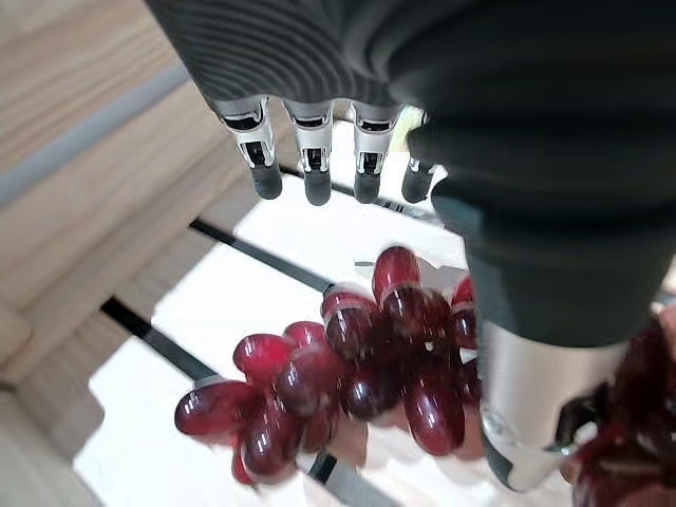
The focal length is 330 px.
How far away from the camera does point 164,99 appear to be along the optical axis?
0.21 meters

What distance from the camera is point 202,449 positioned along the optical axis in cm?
16.6

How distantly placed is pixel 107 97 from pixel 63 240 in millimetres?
86

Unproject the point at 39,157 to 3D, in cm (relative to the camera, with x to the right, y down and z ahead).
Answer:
(-15.8, -6.0, 17.1)

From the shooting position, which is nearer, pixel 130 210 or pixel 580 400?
pixel 580 400

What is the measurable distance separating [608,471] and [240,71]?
14.5cm

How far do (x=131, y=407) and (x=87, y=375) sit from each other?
1.51 inches

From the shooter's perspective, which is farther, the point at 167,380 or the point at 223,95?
the point at 167,380

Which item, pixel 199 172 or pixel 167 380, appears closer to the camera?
pixel 167 380

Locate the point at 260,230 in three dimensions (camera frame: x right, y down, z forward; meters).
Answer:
(-0.062, -0.032, 0.244)

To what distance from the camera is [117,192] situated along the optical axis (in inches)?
8.35

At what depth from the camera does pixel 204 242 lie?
0.24m

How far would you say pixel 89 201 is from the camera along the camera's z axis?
7.88 inches

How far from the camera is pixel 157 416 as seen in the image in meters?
0.18

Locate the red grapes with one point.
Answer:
[349, 371]

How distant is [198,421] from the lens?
0.13 metres

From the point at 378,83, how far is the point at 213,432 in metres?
0.14

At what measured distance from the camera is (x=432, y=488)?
14.5 cm
